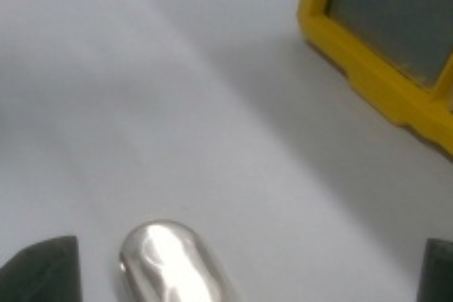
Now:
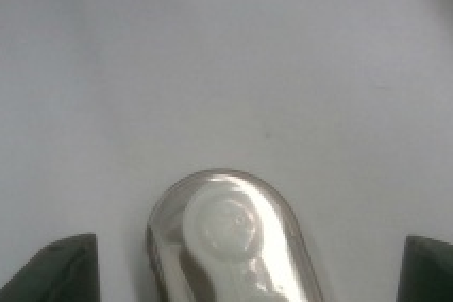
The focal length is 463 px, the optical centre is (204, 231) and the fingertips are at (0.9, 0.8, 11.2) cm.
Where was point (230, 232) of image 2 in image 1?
[167, 249]
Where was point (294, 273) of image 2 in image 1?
[204, 267]
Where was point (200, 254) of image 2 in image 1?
[151, 263]
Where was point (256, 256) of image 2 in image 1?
[183, 260]
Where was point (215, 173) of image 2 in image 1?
[156, 222]
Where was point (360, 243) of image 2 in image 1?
[245, 258]
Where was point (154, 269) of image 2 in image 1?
[126, 275]
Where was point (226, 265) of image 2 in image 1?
[166, 266]
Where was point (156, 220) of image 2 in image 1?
[124, 248]
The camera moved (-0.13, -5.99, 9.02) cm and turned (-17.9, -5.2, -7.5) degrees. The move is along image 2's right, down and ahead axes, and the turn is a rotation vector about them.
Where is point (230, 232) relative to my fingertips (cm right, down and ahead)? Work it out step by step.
Same point in image 1: (167, 249)
Lens distortion: small
With the camera's turn undone = (167, 249) rotated by (17.9, 5.2, 7.5) degrees = (216, 99)
Shift in y = 99 - 232 = -133 px
Pixels from centre = 99 - 231 = -132 px
Depth = (focal length · move down - pixels from centre · move ahead) / shift = (463 · (-5.99) - (-132) · 9.02) / (-133) = (-2773.37 - (-1190.64)) / (-133) = -1582.73 / (-133) = 11.9 cm
Right of the camera = (x - centre x) · depth / focal length = (230 - 204) · 11.9 / 463 = 0.7 cm
Down from the camera = (y - centre y) · depth / focal length = (232 - 231) · 11.9 / 463 = 0.0 cm
Offset = (right, down, depth) - fingertips = (0.7, 0.0, 11.9) - (0.9, 0.8, 11.2) = (-0.2, -0.8, 0.7) cm
If I closed now, would that point be between the fingertips? maybe
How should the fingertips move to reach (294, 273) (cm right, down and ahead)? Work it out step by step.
Same point in image 1: (204, 267)
Lens distortion: small
With the camera's turn undone = (204, 267) rotated by (17.9, 5.2, 7.5) degrees = (252, 123)
Shift in y = 123 - 273 = -150 px
Pixels from centre = 123 - 231 = -108 px
Depth = (focal length · move down - pixels from centre · move ahead) / shift = (463 · (-5.99) - (-108) · 9.02) / (-150) = (-2773.37 - (-974.16)) / (-150) = -1799.21 / (-150) = 12.0 cm
Right of the camera = (x - centre x) · depth / focal length = (294 - 204) · 12.0 / 463 = 2.3 cm
Down from the camera = (y - centre y) · depth / focal length = (273 - 231) · 12.0 / 463 = 1.1 cm
Offset = (right, down, depth) - fingertips = (2.3, 1.1, 12.0) - (0.9, 0.8, 11.2) = (1.4, 0.3, 0.8) cm
If I closed now, would that point be between the fingertips? maybe
